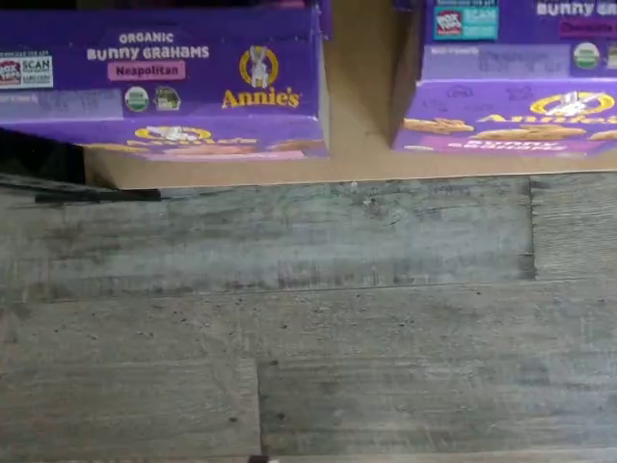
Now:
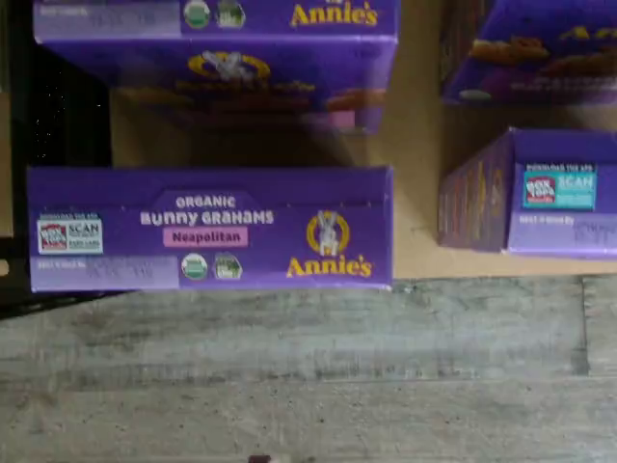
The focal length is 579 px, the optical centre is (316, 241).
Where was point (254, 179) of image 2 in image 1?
[190, 16]
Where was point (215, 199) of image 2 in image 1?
[155, 35]
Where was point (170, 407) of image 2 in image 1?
[140, 316]
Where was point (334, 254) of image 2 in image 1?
[264, 86]
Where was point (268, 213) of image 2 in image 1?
[204, 48]
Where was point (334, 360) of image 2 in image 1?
[296, 269]
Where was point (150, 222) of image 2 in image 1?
[96, 57]
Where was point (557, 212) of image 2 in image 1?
[464, 43]
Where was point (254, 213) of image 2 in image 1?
[191, 48]
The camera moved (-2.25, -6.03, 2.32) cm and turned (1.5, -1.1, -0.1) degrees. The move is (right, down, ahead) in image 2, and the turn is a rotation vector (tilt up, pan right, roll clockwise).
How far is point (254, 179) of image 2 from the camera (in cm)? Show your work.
Same point in image 1: (190, 16)
Lens distortion: small
Corrected for the turn = (190, 16) rotated by (-1.5, 1.1, 0.1) degrees = (203, 34)
Parallax in y = 34 − 179 = -145 px
Pixels from centre = 34 − 241 = -207 px
Depth = (focal length × move down − pixels from centre × move ahead) / parallax = (579 × (-6.03) − (-207) × 2.32) / (-145) = (-3491.37 − (-480.24)) / (-145) = -3011.13 / (-145) = 20.8 cm
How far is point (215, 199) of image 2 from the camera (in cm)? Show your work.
Same point in image 1: (155, 35)
Lens distortion: small
Corrected for the turn = (155, 35) rotated by (-1.5, 1.1, 0.1) degrees = (169, 53)
Parallax in y = 53 − 199 = -146 px
Pixels from centre = 53 − 241 = -188 px
Depth = (focal length × move down − pixels from centre × move ahead) / parallax = (579 × (-6.03) − (-188) × 2.32) / (-146) = (-3491.37 − (-436.16)) / (-146) = -3055.21 / (-146) = 20.9 cm
